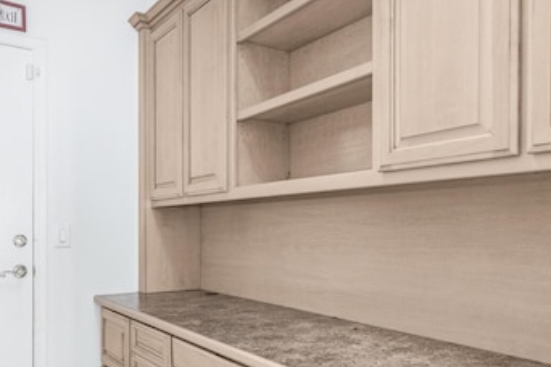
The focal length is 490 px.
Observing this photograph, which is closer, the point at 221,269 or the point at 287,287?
the point at 287,287

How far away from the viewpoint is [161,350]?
2.01 meters

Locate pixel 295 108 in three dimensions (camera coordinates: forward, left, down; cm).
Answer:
(208, -8, -30)

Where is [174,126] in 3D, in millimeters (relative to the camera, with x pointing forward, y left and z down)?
(2600, 542, -297)

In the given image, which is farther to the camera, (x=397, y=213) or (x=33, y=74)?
(x=33, y=74)

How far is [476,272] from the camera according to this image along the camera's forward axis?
1601 mm

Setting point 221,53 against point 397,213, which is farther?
point 221,53

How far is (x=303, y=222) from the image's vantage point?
227 cm

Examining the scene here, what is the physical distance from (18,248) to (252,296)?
127 cm

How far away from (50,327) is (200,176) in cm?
121

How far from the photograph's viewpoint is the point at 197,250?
3.00 metres

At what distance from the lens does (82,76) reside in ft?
9.13

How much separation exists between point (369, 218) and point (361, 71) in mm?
599

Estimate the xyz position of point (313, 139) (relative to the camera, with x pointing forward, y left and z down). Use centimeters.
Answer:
(226, -16, -19)

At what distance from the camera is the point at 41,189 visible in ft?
8.45

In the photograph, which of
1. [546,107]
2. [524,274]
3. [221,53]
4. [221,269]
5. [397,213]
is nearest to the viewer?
[546,107]

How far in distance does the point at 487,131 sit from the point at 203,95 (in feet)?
4.76

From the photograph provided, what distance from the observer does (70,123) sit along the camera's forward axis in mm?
2716

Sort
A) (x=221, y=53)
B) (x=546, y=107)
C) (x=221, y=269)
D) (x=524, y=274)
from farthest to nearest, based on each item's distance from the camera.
(x=221, y=269) → (x=221, y=53) → (x=524, y=274) → (x=546, y=107)

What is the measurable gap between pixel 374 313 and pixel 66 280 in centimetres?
171

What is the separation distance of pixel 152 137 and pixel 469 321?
1.96m

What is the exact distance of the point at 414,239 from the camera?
1794 millimetres

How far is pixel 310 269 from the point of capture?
221 cm
